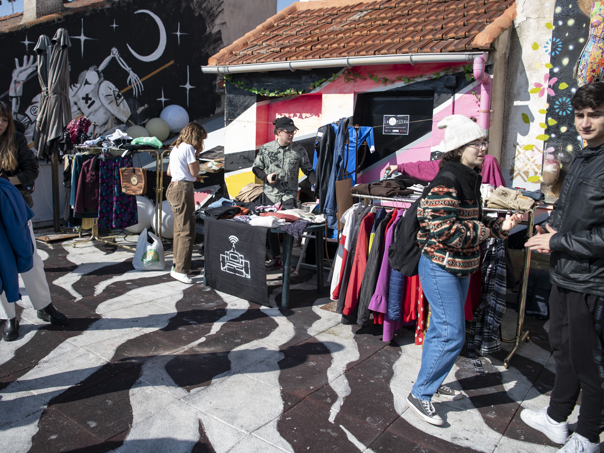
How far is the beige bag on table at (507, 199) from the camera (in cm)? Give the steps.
Endpoints: (489, 196), (534, 203)
Physical size ≈ 36.5 cm
Size in pixels = √((534 − 489)² + (203 − 196)²) = 46 px
Focal length ≈ 470 px
Distance from the camera = focal length × physical size / size in pixels = 470 × 36.5 / 46 = 372.9 cm
